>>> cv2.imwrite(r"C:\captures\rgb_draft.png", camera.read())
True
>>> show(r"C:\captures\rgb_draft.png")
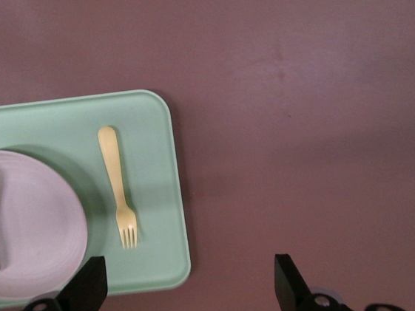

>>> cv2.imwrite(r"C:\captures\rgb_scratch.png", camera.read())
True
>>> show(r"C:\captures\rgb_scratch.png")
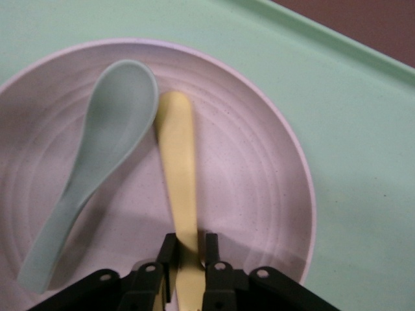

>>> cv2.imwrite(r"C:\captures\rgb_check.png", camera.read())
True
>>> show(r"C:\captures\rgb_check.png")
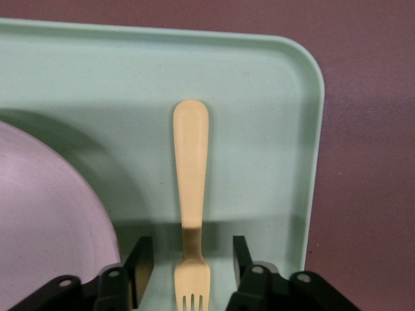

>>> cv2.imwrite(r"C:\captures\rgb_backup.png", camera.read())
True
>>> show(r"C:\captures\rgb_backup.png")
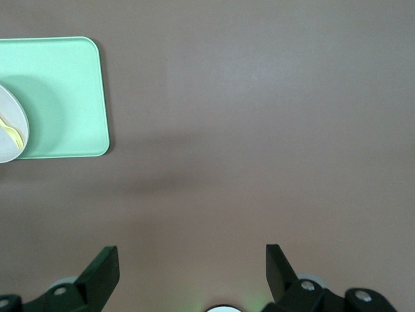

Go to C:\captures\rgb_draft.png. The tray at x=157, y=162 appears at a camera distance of 0.363 meters.
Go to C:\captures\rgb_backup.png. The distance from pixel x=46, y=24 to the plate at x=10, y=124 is 0.243 meters.
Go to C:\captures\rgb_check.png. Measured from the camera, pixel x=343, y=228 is 0.183 meters away.
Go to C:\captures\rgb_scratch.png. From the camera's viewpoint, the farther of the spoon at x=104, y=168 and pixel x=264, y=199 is pixel x=264, y=199.
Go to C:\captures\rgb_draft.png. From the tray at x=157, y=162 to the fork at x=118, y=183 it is 0.057 meters.
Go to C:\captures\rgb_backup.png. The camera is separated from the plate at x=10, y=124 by 0.582 meters.
